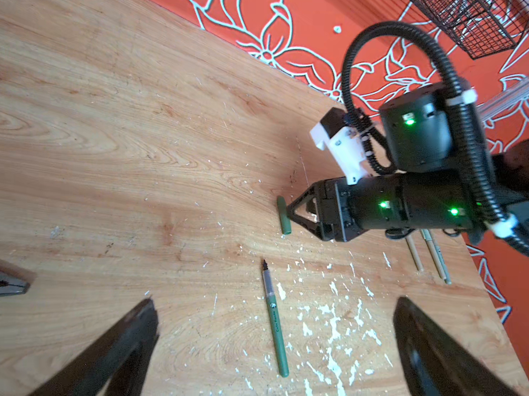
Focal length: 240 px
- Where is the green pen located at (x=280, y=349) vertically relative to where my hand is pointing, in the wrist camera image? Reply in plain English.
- Approximately 21.4 cm down.
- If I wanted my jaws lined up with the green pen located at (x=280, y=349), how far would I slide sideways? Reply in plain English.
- 1.1 cm to the right or so.
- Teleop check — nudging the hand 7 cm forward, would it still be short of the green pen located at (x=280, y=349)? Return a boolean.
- true
